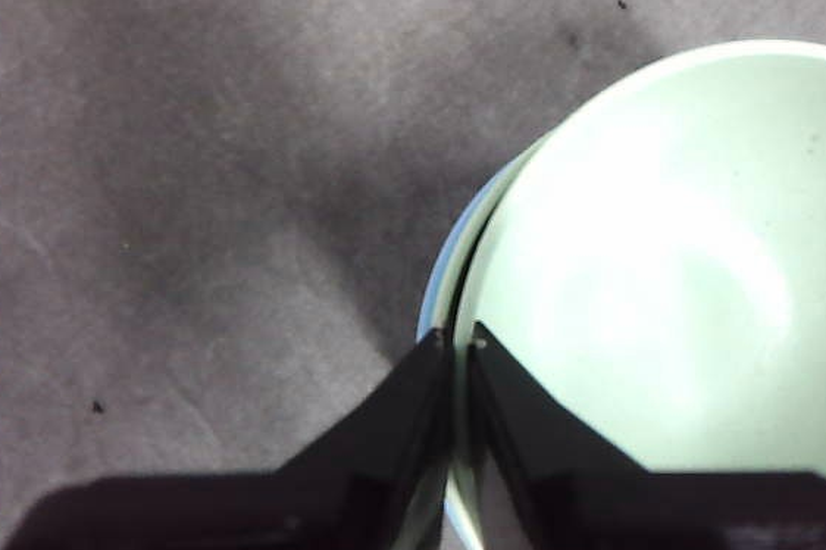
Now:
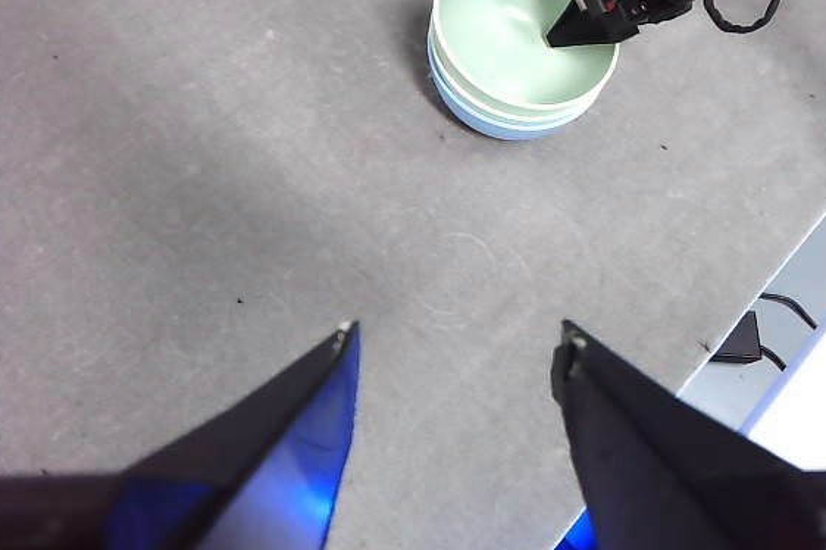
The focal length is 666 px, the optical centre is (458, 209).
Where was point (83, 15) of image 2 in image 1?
out of view
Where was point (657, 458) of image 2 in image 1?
on the gripper
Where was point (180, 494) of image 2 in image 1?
on the gripper
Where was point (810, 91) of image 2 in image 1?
out of view
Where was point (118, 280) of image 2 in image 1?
out of view
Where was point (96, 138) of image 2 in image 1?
out of view
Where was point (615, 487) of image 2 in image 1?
on the gripper
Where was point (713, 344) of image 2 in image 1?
out of view
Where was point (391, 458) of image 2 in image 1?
out of view
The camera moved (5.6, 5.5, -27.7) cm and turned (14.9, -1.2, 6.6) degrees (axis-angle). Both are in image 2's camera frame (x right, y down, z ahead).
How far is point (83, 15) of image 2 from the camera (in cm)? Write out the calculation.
Same point in image 1: out of view, so can't triangulate
Depth ≈ 52.6 cm
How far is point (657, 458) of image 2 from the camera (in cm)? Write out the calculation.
Same point in image 1: it moves with the camera, so can't triangulate
Depth ≈ 8.3 cm
